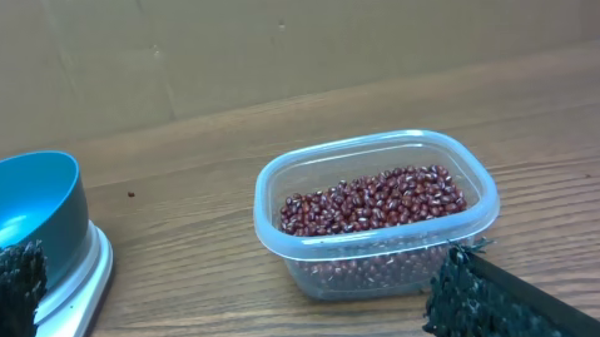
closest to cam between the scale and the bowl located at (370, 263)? The bowl is the nearer one.
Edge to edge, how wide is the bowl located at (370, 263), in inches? Close to 5.9 inches.
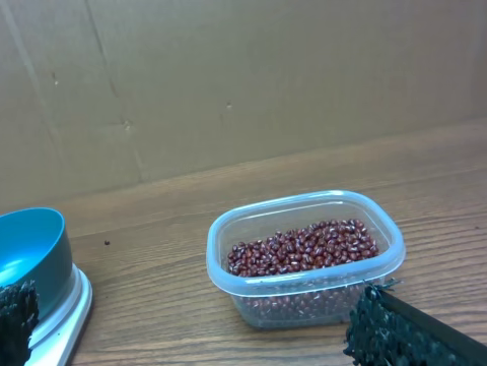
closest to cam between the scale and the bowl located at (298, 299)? The bowl is the nearer one.
